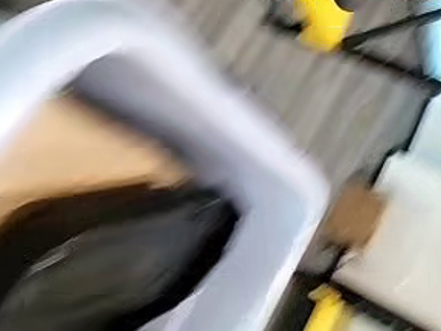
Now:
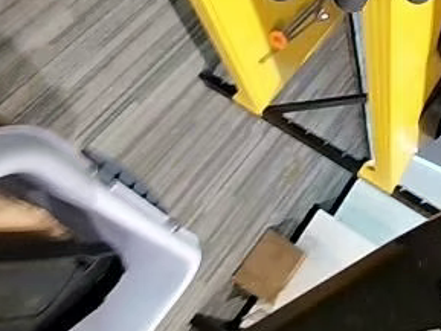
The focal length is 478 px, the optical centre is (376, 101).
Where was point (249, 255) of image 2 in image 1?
[331, 209]
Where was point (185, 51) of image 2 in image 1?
[239, 0]
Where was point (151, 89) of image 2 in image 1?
[215, 39]
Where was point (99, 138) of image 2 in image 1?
hidden
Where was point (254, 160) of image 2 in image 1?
[324, 111]
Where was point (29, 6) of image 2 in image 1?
out of view
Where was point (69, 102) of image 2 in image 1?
hidden
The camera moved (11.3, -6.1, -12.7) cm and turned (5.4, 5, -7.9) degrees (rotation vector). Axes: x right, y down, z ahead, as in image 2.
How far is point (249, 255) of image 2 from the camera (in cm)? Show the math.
Match in image 1: (331, 209)
Lens distortion: small
Corrected for the turn = (331, 209) rotated by (-5.4, -5, 7.9) degrees = (269, 249)
Shift in x = 269 - 249 = 20 px
Pixels from centre = 269 - 376 = -107 px
Depth = (focal length * move right - pixels from centre * move ahead) / shift = (478 * 11.3 - (-107) * (-12.7)) / 20 = (5401.4 - 1358.9) / 20 = 4042.5 / 20 = 202.1 cm
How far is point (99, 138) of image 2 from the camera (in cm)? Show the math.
Match in image 1: hidden, so can't triangulate
Estimated depth ≈ 108.0 cm
